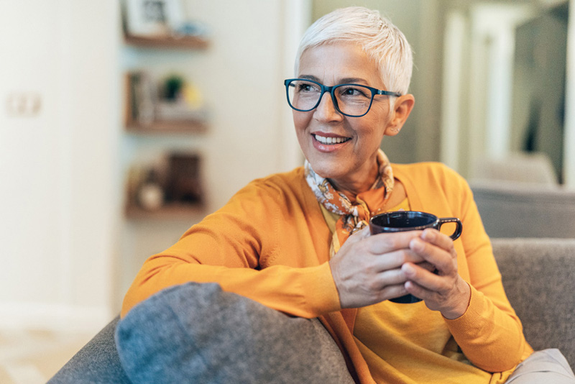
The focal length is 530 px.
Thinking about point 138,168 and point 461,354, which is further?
point 138,168

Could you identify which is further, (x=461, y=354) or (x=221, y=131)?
(x=221, y=131)

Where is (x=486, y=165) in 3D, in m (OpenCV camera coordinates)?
(1.30, -0.18, 3.45)

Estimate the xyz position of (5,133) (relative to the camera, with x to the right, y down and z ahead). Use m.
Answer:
(-1.54, -0.32, 2.89)

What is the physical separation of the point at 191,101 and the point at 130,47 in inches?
18.9

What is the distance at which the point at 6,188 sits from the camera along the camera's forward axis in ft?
9.58

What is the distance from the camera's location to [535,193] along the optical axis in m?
2.11

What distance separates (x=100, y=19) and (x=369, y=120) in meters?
2.25

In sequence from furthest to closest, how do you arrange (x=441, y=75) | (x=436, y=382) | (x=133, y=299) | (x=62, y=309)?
(x=441, y=75), (x=62, y=309), (x=436, y=382), (x=133, y=299)

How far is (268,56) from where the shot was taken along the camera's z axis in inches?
128

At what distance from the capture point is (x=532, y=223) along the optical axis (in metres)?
2.11

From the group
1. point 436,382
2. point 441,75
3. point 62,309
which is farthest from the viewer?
point 441,75

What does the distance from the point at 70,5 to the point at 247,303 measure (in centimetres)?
265

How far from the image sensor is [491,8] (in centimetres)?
427

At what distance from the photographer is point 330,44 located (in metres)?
1.07

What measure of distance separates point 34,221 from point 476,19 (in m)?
3.52

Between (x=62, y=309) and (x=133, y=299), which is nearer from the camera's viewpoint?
(x=133, y=299)

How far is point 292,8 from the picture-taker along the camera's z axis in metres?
3.23

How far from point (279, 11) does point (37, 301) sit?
7.27ft

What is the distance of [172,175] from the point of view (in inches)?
128

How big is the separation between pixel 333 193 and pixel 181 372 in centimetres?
54

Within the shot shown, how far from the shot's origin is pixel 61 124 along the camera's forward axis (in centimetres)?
291

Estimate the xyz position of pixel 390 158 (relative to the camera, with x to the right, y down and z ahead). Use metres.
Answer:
(0.76, -0.25, 3.90)
